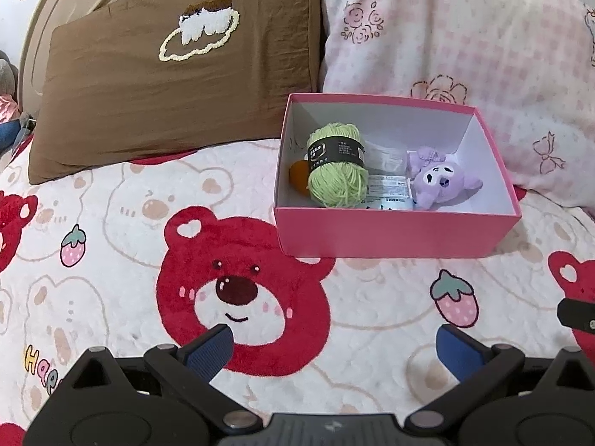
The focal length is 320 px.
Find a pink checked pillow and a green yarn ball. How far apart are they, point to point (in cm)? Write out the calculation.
Pink checked pillow: at (490, 84), depth ~ 40.2 cm
Green yarn ball: at (337, 169), depth ~ 36.8 cm
Offset in the image plane ~ 29.3 cm
Depth offset = 40.2 - 36.8 = 3.4 cm
Straight-line distance = sqrt(offset in the image plane**2 + depth offset**2) = sqrt(29.3**2 + 3.4**2) = 29.5 cm
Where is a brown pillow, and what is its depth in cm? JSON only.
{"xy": [171, 84], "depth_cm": 41.2}
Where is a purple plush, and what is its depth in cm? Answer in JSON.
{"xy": [440, 182], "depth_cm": 42.7}
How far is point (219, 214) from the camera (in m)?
0.42
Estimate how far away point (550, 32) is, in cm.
31.1
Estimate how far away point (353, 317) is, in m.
0.37
